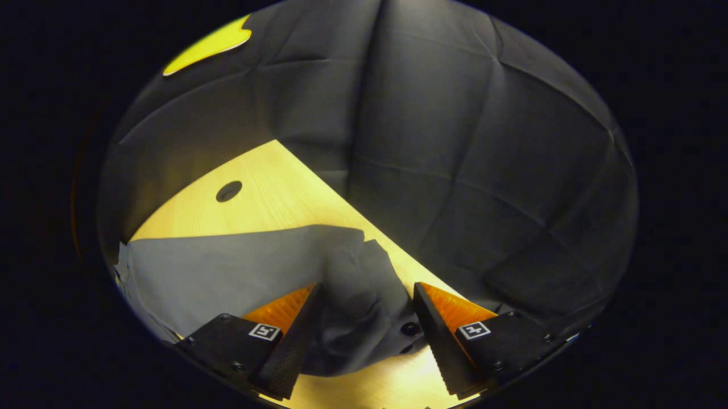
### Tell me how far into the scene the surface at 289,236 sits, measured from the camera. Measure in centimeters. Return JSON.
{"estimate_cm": 19.8}

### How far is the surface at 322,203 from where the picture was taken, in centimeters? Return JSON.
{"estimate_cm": 25.0}

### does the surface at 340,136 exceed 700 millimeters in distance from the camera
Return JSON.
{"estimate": false}

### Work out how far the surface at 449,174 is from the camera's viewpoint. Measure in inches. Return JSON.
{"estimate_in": 14.9}

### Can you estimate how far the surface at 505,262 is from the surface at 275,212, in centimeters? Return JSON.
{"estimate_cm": 58.8}

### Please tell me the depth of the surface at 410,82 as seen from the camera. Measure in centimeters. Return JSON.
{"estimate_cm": 29.6}

